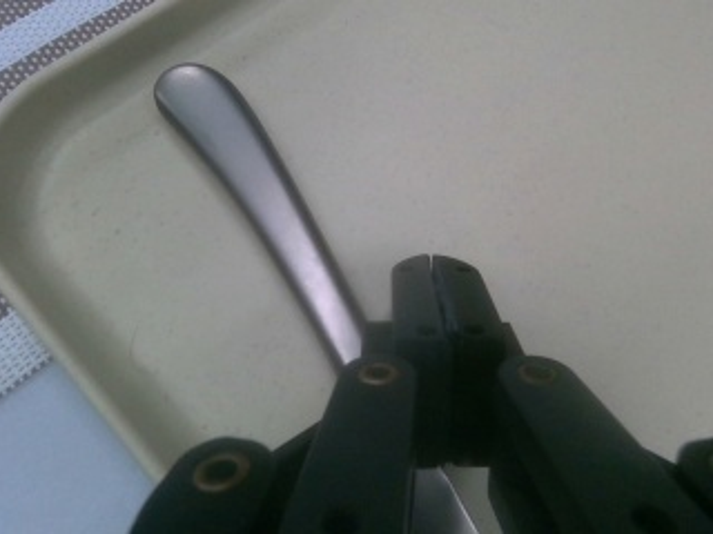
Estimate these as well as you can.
The spot at pixel column 524, row 143 closer than 0.3 meters to the lens? (Y/N)

Y.

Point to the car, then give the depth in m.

I don't see any car in this image.

distance camera the spot at pixel column 342, row 27

Looks like 0.134 meters.

Work out how far the spot at pixel column 235, row 236 is from the metal utensil handle at column 257, row 188.

0.013 meters

